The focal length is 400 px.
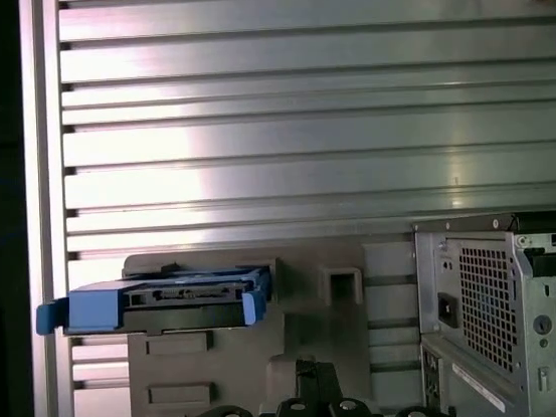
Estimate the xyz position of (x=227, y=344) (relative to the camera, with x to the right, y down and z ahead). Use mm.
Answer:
(-45, 122, 355)

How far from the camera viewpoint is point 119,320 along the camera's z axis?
0.21 metres

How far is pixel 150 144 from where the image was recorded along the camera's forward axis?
378 millimetres

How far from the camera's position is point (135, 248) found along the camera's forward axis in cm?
37.2

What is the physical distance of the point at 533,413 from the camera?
0.19 m

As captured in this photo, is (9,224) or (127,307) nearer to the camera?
(127,307)

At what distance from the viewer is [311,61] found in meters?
0.38

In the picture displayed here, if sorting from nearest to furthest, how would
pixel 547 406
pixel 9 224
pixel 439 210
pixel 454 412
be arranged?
pixel 547 406
pixel 454 412
pixel 439 210
pixel 9 224

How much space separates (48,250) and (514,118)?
1.501ft

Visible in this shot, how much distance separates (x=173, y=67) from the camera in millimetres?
381

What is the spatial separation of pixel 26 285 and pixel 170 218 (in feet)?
3.46

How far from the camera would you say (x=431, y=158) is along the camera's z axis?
369 millimetres

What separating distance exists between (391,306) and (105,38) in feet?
1.21

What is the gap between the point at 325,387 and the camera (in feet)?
0.43

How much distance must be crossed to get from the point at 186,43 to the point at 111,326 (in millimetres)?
278

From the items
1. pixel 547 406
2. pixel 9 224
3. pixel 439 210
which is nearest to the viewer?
pixel 547 406

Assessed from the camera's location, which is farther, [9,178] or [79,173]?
[9,178]

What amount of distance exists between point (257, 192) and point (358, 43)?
17.0cm

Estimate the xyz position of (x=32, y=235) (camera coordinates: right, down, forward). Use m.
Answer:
(-0.228, 0.025, 0.374)

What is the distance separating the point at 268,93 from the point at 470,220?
0.715 feet

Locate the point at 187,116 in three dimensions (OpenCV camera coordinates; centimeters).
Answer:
(-8.5, -8.6, 37.8)

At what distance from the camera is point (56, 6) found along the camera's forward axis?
38.8cm
